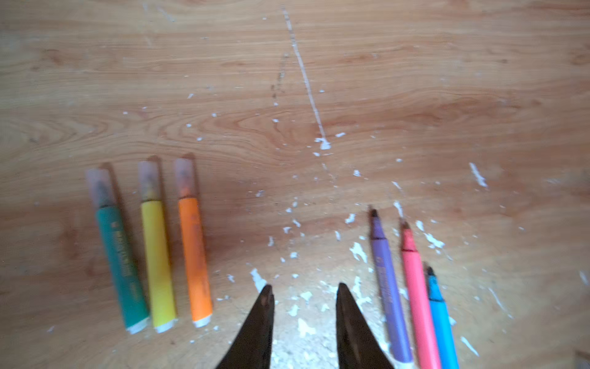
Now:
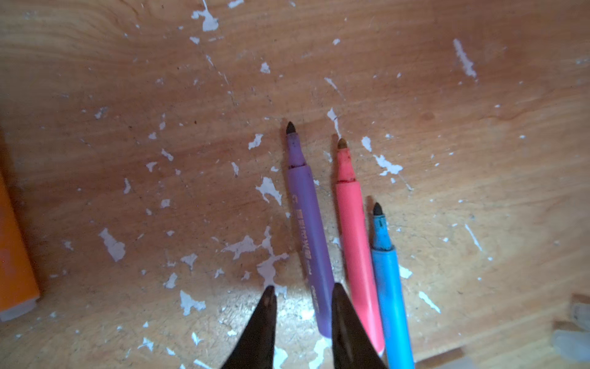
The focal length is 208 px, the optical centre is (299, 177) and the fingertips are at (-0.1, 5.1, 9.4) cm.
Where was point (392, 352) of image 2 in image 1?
out of view
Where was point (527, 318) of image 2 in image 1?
[543, 367]
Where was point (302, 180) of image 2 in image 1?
[383, 247]
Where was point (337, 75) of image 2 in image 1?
[399, 180]
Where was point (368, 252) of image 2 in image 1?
[427, 301]
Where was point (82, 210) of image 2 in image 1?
[242, 255]
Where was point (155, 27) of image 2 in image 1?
[294, 145]
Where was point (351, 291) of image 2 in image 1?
[415, 331]
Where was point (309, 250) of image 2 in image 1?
[388, 296]
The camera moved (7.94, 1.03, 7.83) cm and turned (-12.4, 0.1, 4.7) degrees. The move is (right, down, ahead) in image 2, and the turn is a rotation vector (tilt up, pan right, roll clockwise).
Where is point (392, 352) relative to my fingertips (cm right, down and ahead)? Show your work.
In image 1: out of view, so can't triangulate
Estimated depth ≈ 12.5 cm
Right of the camera ≈ 5.6 cm
Down from the camera ≈ 9.9 cm
From the fingertips = (right, down, depth) - fingertips = (5.6, 9.9, 12.5) - (-0.1, 5.1, 9.4) = (5.7, 4.8, 3.1) cm
Between the fingers? no
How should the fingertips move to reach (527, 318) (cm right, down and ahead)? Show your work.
In image 1: (543, 367)
Lens distortion: small, but non-square pixels can throw off triangulation
Estimated depth ≈ 14.3 cm
Right of the camera ≈ 15.7 cm
Down from the camera ≈ 9.1 cm
From the fingertips = (right, down, depth) - fingertips = (15.7, 9.1, 14.3) - (-0.1, 5.1, 9.4) = (15.8, 4.0, 4.9) cm
Between the fingers? no
